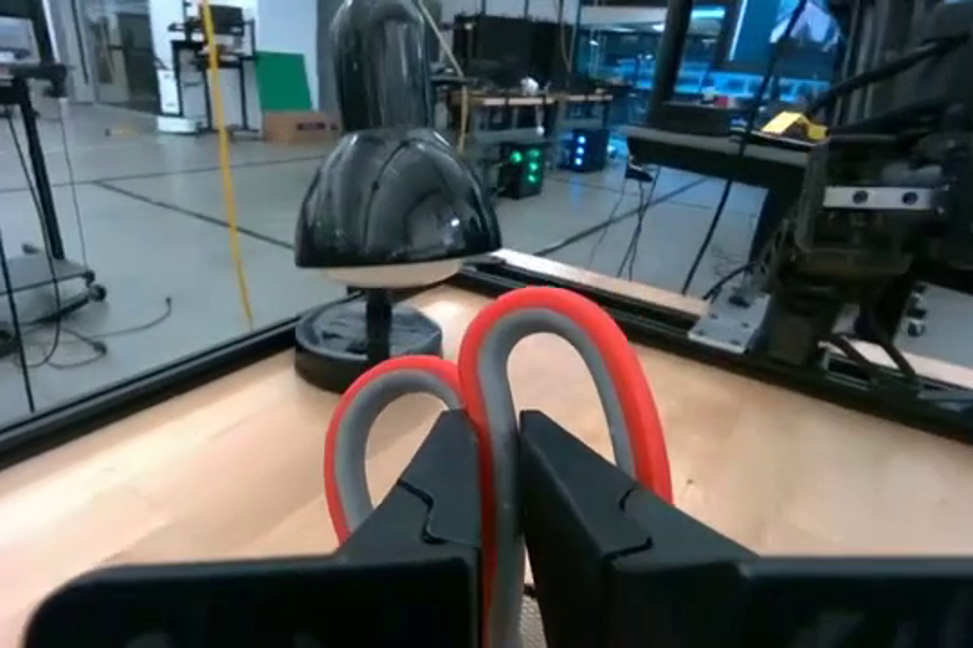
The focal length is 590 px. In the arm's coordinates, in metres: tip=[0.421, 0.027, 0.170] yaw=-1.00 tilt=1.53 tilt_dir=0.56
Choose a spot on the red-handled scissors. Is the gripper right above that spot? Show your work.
Red-handled scissors: pixel (494, 387)
Spot straight below the gripper: (498, 431)
Error right in the picture: about -0.003 m
Error up in the picture: about -0.003 m
Picture right, in the arm's axes = (cos(yaw), sin(yaw)) = (cos(-1.00), sin(-1.00)) = (0.540, -0.841)
Picture up, in the arm's axes = (-sin(yaw), cos(yaw)) = (0.841, 0.540)
Move = error right * picture right + error up * picture up = -0.003 * (0.540, -0.841) + (-0.003) * (0.841, 0.540) = (-0.004, 0.001) m
New position = tip + move = (0.421, 0.027) + (-0.004, 0.001) = (0.417, 0.028) m
Length of the move = sqrt((-0.004)^2 + 0.001^2) = 0.004 m
Lined up (within 0.02 m)? 0.004 < 0.02, so yes
